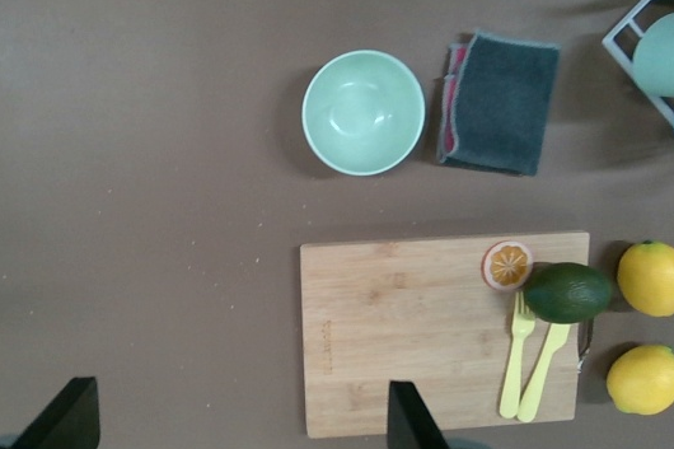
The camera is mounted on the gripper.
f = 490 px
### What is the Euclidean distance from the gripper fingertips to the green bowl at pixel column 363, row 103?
40.3 cm.

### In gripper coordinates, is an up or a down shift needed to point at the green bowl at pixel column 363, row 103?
Up.

